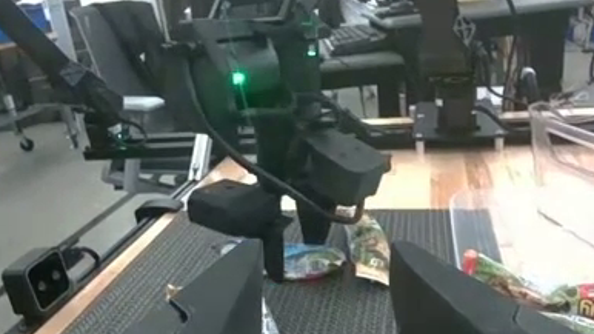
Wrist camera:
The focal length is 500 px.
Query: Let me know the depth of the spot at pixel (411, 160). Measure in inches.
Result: 28.2 inches.
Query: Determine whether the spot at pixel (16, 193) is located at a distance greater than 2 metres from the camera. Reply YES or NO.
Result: YES.
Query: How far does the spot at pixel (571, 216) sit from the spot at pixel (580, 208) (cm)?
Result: 1.1 centimetres.
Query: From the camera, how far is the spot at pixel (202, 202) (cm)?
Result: 38.8 centimetres.
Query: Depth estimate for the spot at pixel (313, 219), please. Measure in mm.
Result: 458 millimetres.
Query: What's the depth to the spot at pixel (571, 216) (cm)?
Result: 50.0 centimetres.
